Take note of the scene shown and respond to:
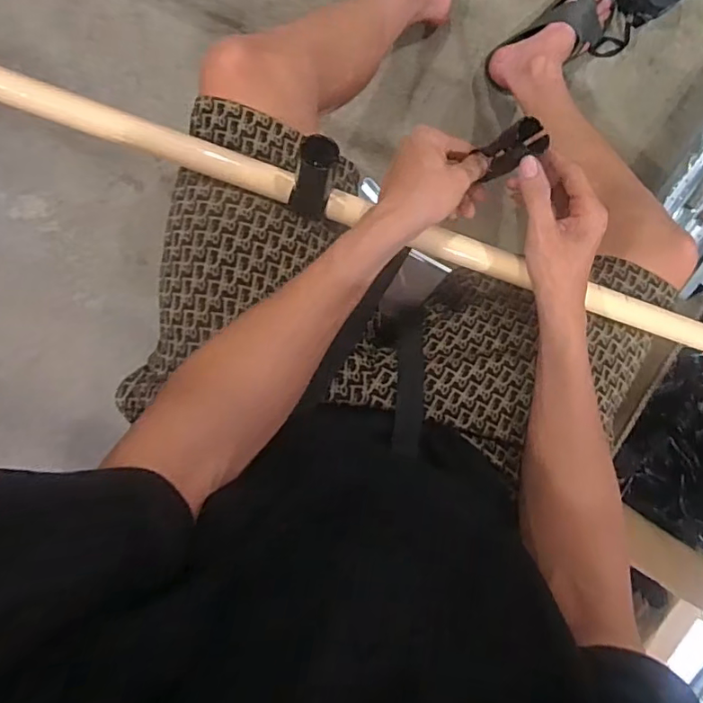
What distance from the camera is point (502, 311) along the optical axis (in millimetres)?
523

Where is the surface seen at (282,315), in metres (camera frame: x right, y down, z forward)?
(-0.042, -0.030, 0.405)

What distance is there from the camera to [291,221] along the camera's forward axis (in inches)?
19.74

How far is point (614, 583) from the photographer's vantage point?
16.16 inches

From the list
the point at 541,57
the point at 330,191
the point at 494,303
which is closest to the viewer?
the point at 330,191

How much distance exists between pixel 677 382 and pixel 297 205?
1.923 ft

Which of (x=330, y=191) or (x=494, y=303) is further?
(x=494, y=303)

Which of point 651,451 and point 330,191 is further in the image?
point 651,451

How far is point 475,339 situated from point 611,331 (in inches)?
5.37

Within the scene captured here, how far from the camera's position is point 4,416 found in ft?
3.277

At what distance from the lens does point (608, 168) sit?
584 mm

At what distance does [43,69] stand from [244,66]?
56.4cm

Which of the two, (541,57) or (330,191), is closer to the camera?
(330,191)

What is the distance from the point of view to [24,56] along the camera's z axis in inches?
35.23

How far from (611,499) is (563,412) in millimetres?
78

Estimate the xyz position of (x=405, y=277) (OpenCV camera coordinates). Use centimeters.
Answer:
(6.5, -8.4, 58.9)

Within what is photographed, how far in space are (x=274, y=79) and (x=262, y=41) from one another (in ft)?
0.126

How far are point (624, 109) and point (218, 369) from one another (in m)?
0.841

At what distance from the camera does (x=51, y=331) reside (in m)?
0.963

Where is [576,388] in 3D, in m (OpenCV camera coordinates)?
(0.191, 0.029, 0.437)

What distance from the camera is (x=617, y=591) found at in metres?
0.409

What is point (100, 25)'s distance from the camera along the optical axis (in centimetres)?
88.8

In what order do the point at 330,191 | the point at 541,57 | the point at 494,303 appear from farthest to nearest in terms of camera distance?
the point at 541,57, the point at 494,303, the point at 330,191
